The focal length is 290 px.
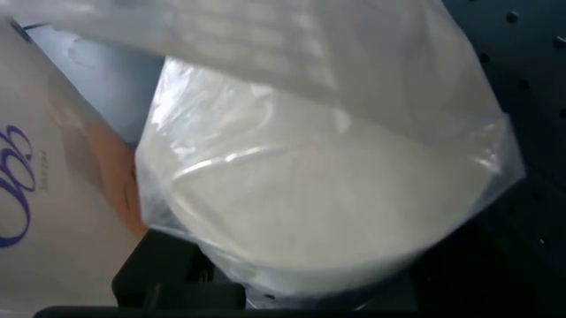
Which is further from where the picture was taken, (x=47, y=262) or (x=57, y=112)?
(x=57, y=112)

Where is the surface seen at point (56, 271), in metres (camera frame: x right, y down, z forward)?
(-0.077, 0.037, 0.094)

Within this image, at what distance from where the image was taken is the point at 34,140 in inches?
4.15

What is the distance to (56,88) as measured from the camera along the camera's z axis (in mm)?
138

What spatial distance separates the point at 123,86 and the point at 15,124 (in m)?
0.206

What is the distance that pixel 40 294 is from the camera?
0.088 m

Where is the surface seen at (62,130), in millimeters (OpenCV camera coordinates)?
(-100, -13, 126)

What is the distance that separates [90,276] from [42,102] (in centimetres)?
7.7

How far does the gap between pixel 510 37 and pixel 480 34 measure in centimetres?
1.7

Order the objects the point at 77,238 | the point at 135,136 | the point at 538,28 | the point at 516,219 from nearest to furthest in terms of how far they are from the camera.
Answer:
the point at 77,238
the point at 538,28
the point at 516,219
the point at 135,136

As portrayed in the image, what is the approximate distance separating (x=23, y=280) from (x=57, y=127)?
0.068 meters

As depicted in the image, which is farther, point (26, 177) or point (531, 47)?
point (531, 47)

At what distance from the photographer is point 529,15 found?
154 millimetres

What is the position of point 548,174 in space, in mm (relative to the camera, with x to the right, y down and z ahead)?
(157, 9, 171)

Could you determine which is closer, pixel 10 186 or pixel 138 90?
pixel 10 186

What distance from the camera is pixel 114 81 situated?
0.288 m

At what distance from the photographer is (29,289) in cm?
8.5

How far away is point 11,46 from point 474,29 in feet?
0.802

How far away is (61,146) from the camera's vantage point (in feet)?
0.395

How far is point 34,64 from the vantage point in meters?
0.130

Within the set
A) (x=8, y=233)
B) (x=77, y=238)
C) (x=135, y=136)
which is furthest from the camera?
(x=135, y=136)

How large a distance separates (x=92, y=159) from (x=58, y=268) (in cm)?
5.9

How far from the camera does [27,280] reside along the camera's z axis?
0.278 feet
